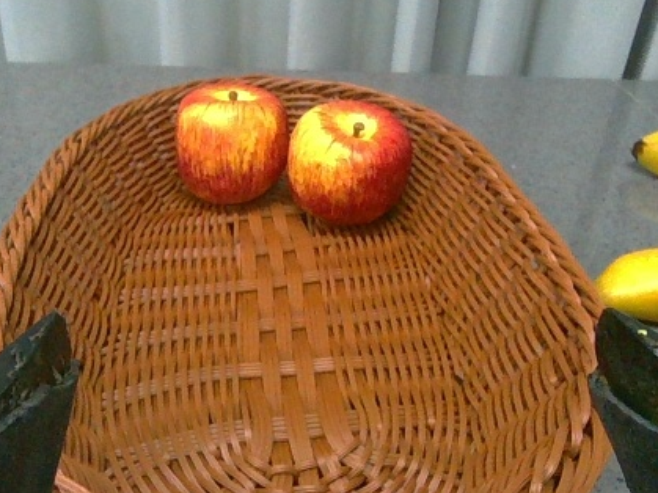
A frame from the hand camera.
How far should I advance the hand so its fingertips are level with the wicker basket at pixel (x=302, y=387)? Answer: 4.5in
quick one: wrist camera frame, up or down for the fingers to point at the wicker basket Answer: down
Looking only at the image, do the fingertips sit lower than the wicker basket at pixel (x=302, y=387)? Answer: no
